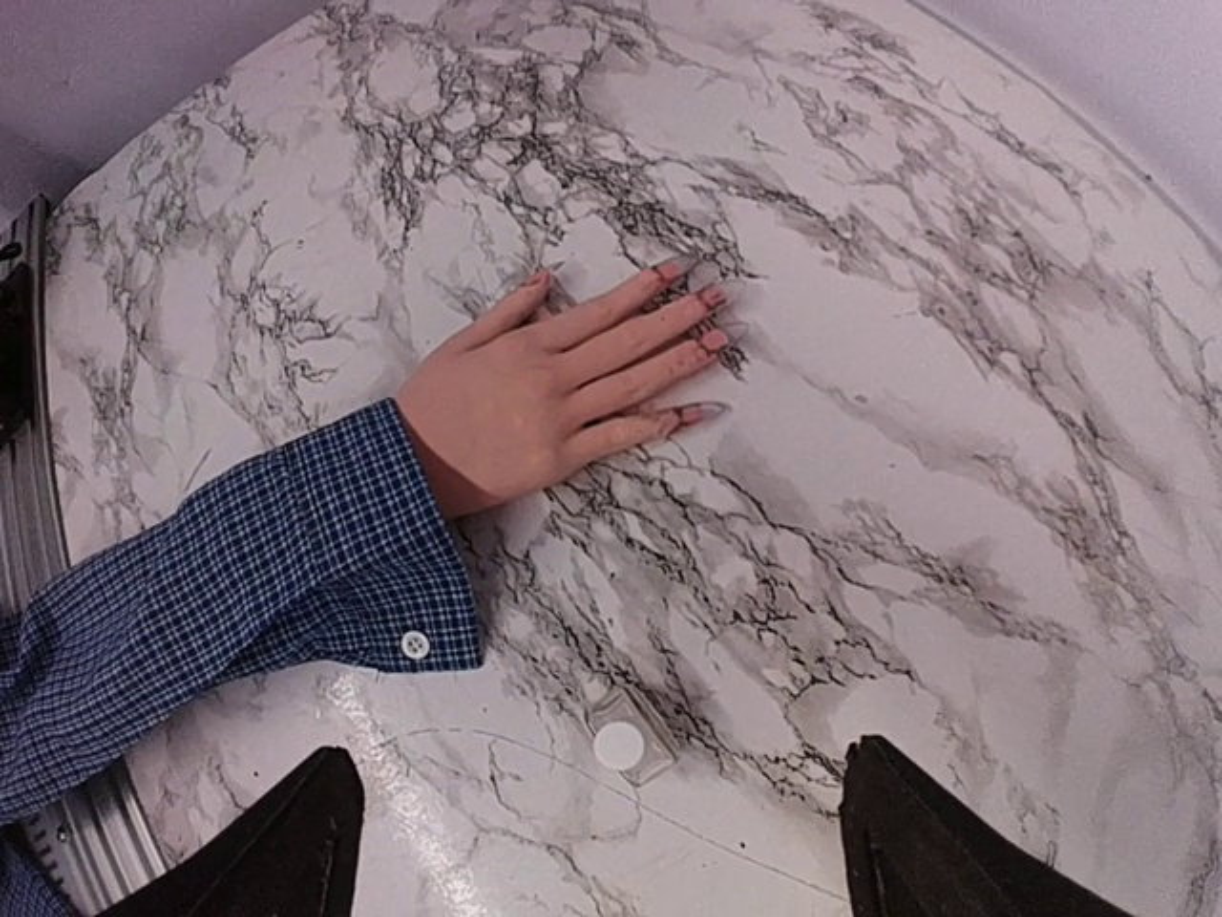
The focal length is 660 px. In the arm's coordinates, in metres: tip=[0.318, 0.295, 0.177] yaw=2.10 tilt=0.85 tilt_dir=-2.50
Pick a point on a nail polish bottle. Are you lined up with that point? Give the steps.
Nail polish bottle: at (634, 744)
Spot straight below the gripper: (654, 740)
Gap right in the image ~ -0.008 m
Gap up in the image ~ -0.001 m
Image right, in the arm's axes = (cos(yaw), sin(yaw)) = (cos(2.10), sin(2.10)) = (-0.505, 0.863)
Image up, in the arm's axes = (-sin(yaw), cos(yaw)) = (-0.863, -0.505)
Move = gap right * image right + gap up * image up = -0.008 * (-0.505, 0.863) + (-0.001) * (-0.863, -0.505) = (0.005, -0.006) m
Goal = tip + move = (0.318, 0.295) + (0.005, -0.006) = (0.323, 0.289) m
Distance to move = sqrt(0.005**2 + (-0.006)**2) = 0.008 m
Lined up (within 0.02 m)? 0.008 < 0.02, so yes
